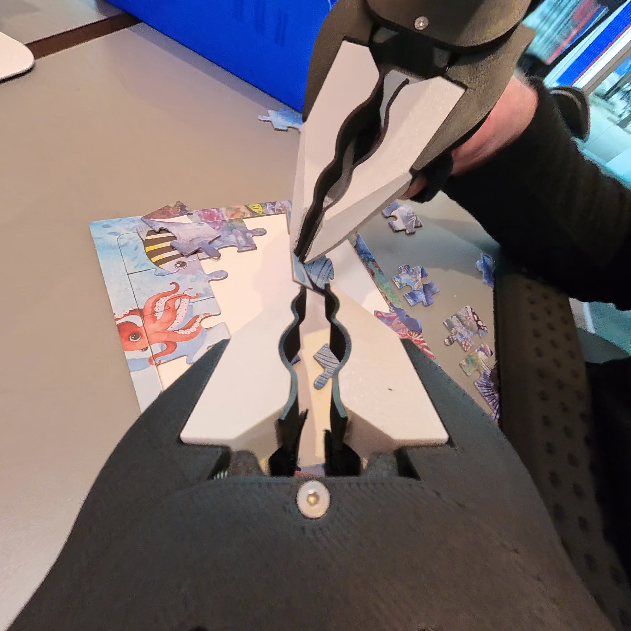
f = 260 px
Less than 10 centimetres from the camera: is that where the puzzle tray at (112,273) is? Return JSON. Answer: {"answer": false}
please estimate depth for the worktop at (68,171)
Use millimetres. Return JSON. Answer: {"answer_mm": 199}
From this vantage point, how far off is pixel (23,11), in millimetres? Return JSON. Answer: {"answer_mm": 255}
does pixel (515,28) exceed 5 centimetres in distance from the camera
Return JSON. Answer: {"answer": true}
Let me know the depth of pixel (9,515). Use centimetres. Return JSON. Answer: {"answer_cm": 11.9}
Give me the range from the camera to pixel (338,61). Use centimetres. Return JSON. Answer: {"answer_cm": 12.6}
